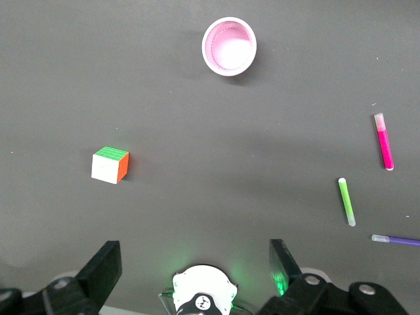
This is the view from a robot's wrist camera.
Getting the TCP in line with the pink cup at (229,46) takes 44 millimeters right and 256 millimeters up.
